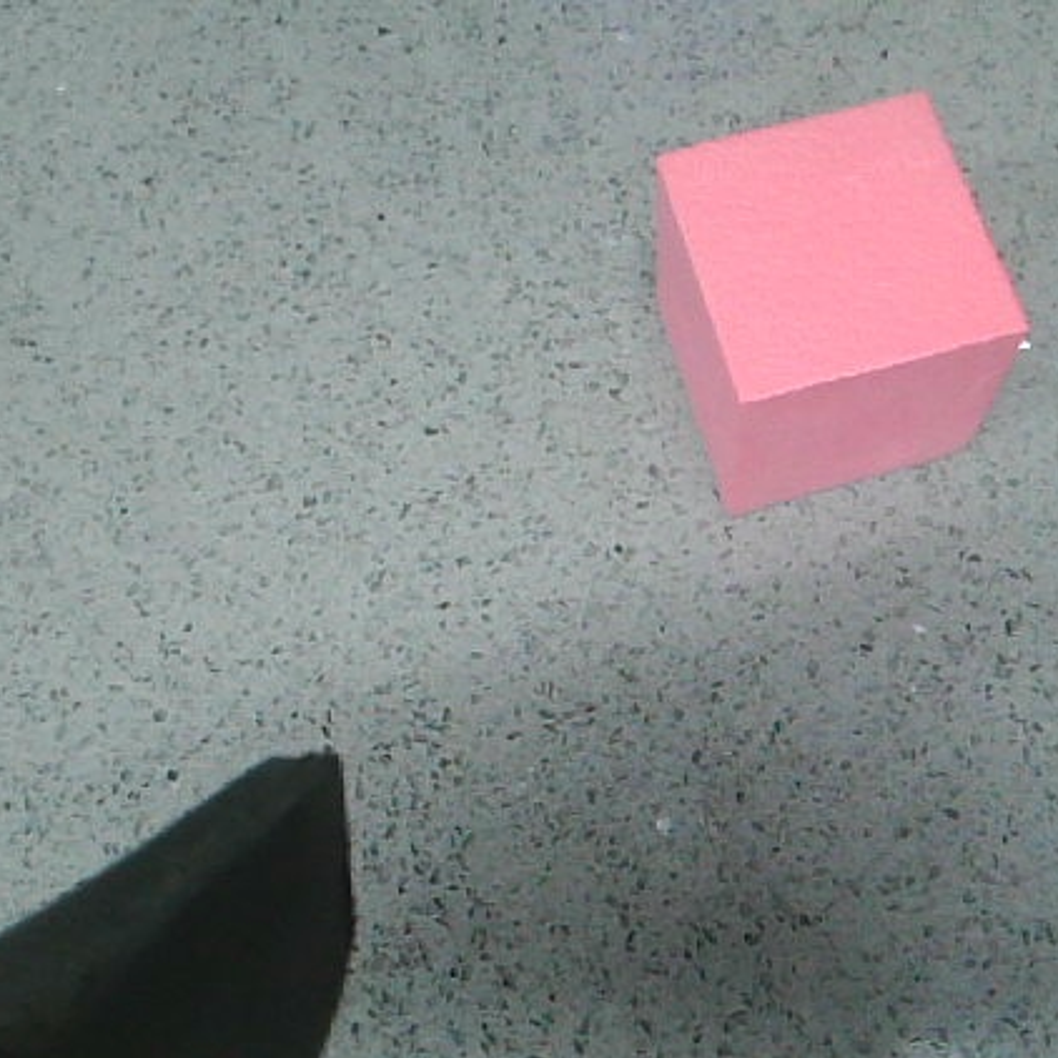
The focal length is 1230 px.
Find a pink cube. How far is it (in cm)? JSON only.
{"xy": [843, 314], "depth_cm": 23.9}
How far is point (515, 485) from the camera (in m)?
0.287
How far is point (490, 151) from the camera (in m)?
0.318
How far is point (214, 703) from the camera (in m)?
0.267
